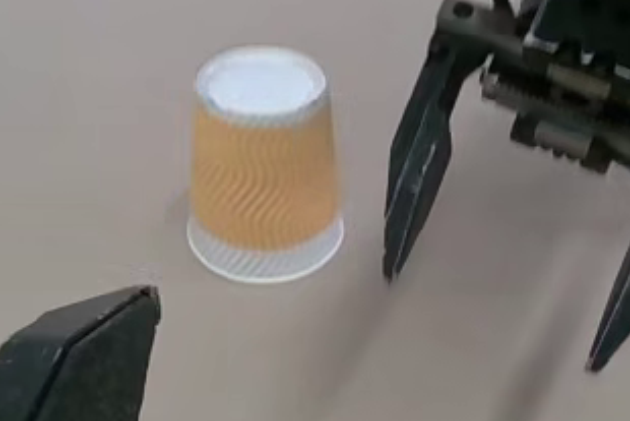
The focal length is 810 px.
The paper cup at (265, 222), length end to end?
=> About 9.6 centimeters.
With the gripper opened to 3.9 centimeters, will the paper cup at (265, 222) fit between the fingers?
=> Nope.
Looking at this photo, what's the depth of the paper cup at (265, 222)?
=> About 32.3 centimeters.
